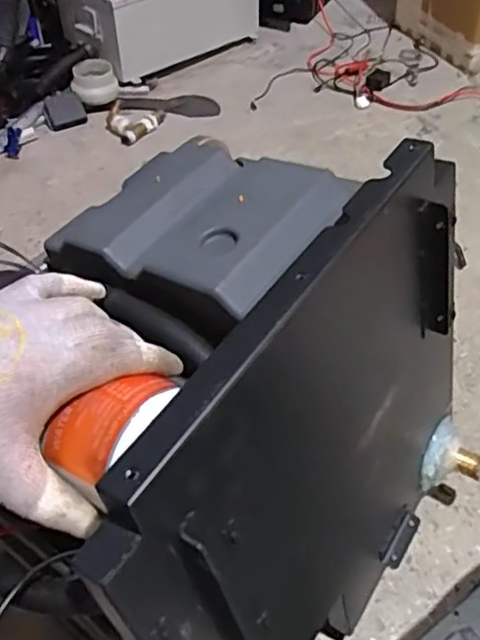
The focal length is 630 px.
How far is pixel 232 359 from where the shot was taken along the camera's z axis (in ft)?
1.09

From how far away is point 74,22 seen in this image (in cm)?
139.8

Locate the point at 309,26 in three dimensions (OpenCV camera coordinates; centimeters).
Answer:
(19.0, -80.7, 165.4)

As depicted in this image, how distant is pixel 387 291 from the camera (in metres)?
0.48

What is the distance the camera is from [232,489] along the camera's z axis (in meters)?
0.36

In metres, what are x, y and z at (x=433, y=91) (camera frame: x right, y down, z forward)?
(0.448, -0.530, 1.411)

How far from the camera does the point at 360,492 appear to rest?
0.55 m

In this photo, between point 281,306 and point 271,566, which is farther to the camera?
point 271,566

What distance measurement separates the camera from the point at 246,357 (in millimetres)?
331

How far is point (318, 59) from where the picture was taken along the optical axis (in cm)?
151.2

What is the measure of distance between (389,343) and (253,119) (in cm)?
93.4

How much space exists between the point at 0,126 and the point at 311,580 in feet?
3.70

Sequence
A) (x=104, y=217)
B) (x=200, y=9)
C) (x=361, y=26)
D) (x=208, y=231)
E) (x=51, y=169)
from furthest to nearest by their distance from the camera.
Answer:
(x=361, y=26), (x=200, y=9), (x=51, y=169), (x=104, y=217), (x=208, y=231)

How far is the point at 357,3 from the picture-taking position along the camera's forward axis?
180.4cm

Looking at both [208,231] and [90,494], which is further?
[208,231]

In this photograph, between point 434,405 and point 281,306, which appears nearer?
point 281,306

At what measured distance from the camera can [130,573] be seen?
305mm

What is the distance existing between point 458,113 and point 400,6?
49.5cm

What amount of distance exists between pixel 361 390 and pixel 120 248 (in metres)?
0.21

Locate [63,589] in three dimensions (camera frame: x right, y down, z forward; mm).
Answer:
(-90, 135, 342)

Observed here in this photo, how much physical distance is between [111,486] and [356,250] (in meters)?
0.21

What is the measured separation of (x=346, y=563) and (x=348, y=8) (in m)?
1.70

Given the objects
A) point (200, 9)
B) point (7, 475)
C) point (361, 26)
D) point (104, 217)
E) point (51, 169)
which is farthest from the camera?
point (361, 26)
